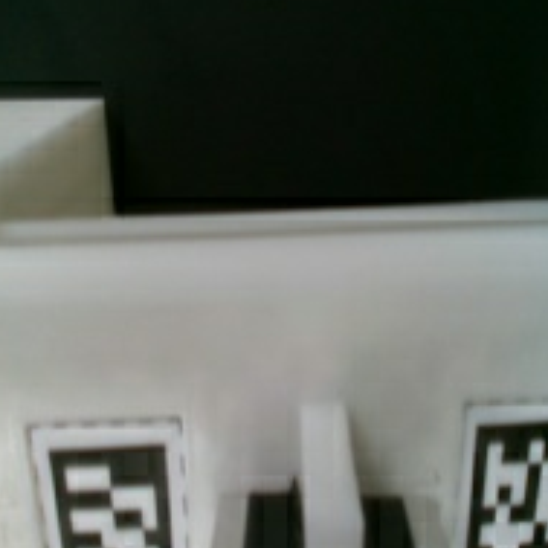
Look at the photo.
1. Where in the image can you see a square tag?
(114, 517)
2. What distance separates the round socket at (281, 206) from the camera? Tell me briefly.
I don't see the round socket anywhere in the frame.
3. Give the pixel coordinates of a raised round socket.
I don't see any raised round socket in this image.
